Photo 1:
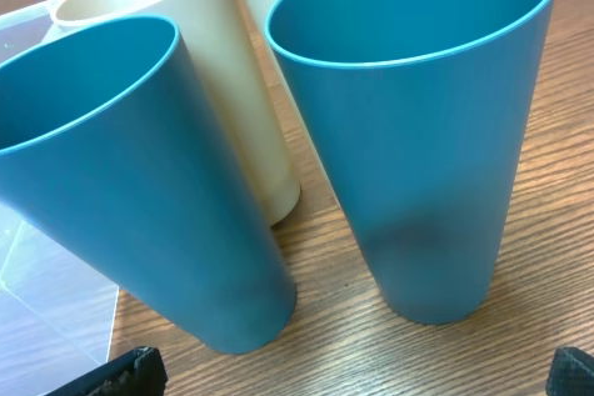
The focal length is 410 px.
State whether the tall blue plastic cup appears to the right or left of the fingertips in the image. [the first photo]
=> Left
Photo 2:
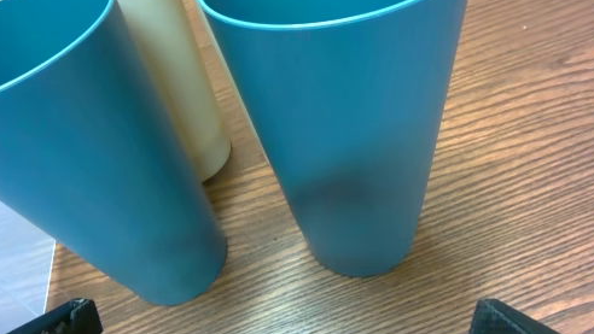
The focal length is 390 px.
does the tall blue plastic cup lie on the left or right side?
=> Left
